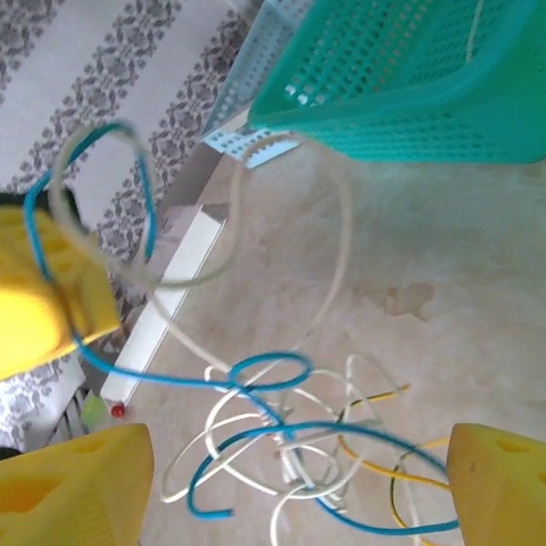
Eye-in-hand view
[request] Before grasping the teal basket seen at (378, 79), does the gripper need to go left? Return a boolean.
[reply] false
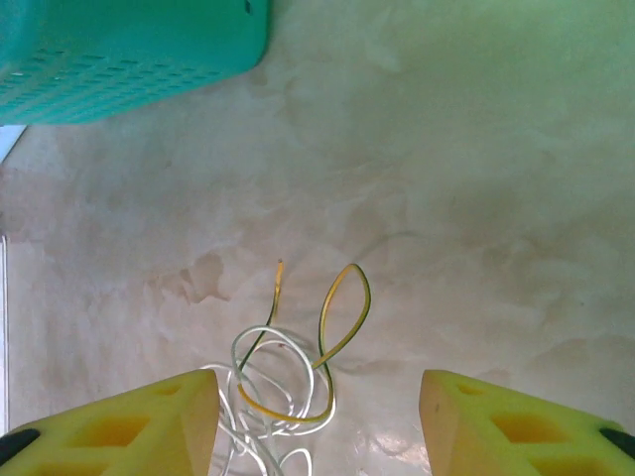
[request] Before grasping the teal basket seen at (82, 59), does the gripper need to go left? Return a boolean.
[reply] true
